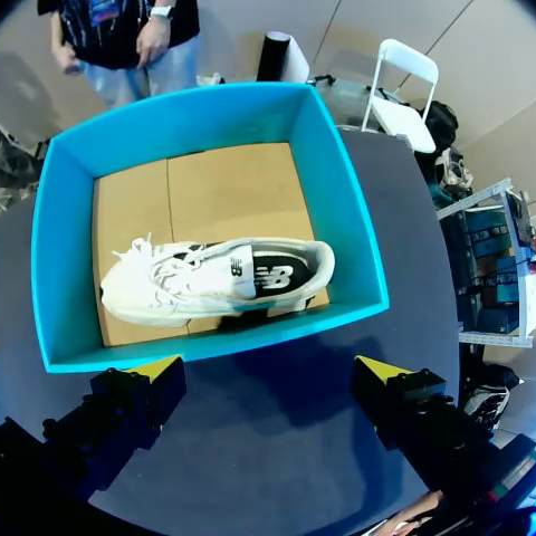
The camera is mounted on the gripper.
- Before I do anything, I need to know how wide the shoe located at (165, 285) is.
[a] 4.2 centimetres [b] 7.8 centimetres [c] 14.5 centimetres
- b
